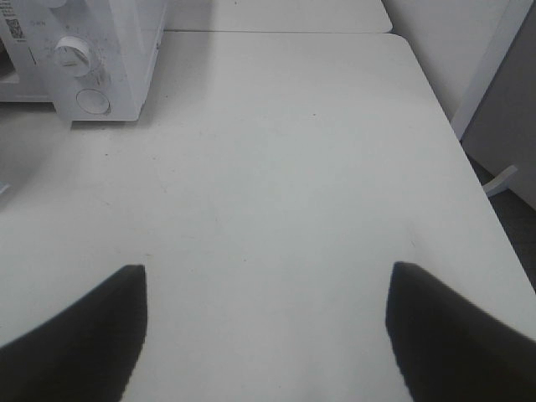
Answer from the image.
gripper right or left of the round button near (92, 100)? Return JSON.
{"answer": "right"}
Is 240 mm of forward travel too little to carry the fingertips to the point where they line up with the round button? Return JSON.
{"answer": true}
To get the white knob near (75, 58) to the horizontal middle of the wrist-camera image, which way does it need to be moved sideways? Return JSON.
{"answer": "right"}
